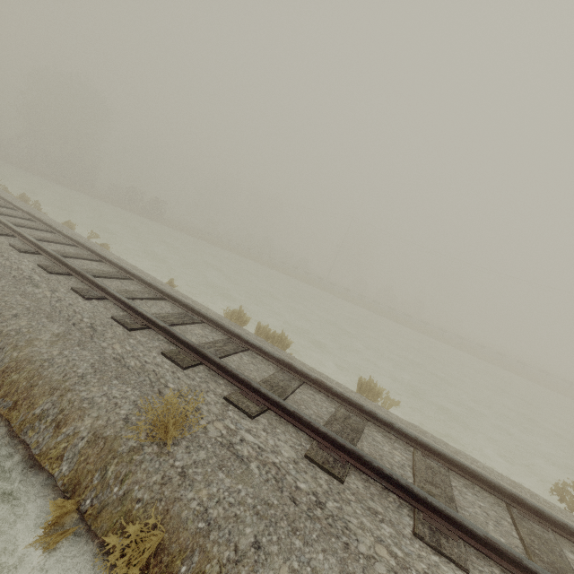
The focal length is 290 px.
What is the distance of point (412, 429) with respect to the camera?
6.11 meters

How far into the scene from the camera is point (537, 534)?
156 inches

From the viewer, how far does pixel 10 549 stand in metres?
2.67

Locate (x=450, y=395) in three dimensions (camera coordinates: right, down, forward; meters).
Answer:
(8.03, 5.30, 14.09)

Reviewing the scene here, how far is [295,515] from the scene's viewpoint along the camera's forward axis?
3043 mm

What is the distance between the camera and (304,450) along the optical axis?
12.7 feet

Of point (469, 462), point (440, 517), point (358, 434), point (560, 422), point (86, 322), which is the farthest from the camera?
point (560, 422)

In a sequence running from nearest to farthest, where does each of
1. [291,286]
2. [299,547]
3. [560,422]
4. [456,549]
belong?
[299,547], [456,549], [560,422], [291,286]

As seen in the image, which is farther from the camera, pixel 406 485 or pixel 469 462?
pixel 469 462

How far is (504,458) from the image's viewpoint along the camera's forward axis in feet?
30.6

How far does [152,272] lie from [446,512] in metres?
15.1

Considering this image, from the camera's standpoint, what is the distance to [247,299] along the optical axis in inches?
688

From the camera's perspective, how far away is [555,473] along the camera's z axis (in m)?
9.69

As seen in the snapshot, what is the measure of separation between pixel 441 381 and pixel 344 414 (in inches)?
526

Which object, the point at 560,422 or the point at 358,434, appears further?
the point at 560,422

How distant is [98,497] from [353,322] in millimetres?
21825

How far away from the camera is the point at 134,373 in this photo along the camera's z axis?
4.31 metres

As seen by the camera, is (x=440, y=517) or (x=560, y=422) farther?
(x=560, y=422)

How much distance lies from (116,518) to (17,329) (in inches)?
133
